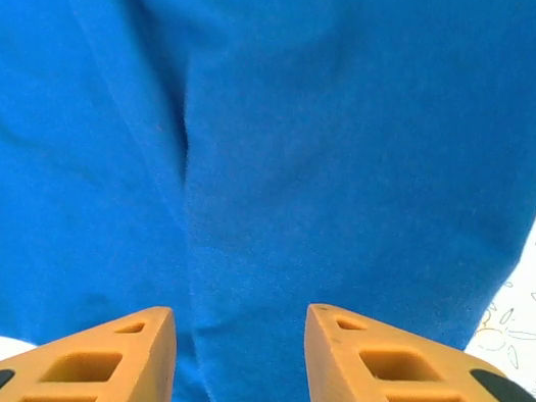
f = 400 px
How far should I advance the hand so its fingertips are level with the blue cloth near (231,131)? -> Around 93 mm to go.
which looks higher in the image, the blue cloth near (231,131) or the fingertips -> In the image, the blue cloth near (231,131) appears higher than the fingertips.
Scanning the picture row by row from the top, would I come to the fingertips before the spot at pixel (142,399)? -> Yes.
